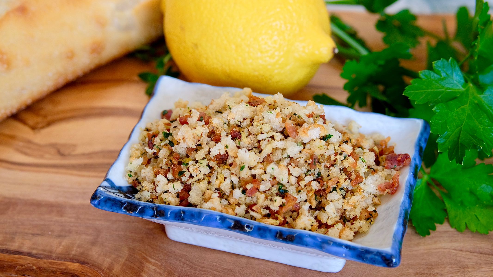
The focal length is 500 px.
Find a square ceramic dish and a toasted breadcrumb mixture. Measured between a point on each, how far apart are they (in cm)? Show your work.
Square ceramic dish: at (265, 233), depth ≈ 17.7 cm
Toasted breadcrumb mixture: at (266, 163), depth ≈ 19.2 cm
Gap in the image plane ≈ 2.4 cm
Depth gap = 19.2 - 17.7 = 1.5 cm
Total distance = √(gap in the image plane² + depth gap²) = √(2.4² + 1.5²) = 2.8 cm
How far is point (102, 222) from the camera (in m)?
0.228
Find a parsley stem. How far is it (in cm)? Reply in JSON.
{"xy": [348, 39], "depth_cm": 30.3}
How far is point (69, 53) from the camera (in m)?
0.283
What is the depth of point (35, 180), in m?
0.249
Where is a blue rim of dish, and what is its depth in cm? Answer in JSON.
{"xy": [260, 229], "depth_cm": 17.8}
